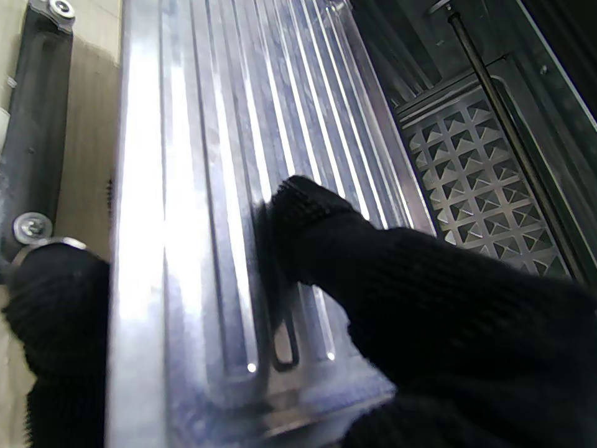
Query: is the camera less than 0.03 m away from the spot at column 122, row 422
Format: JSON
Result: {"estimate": false}
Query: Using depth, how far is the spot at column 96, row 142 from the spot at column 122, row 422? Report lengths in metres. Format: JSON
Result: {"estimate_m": 0.144}
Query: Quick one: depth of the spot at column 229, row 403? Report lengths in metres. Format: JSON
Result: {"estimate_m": 0.074}
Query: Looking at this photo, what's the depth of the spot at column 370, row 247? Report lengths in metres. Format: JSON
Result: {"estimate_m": 0.070}
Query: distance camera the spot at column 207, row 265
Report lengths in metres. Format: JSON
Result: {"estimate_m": 0.084}
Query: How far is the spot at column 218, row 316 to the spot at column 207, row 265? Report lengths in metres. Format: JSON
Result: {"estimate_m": 0.013}
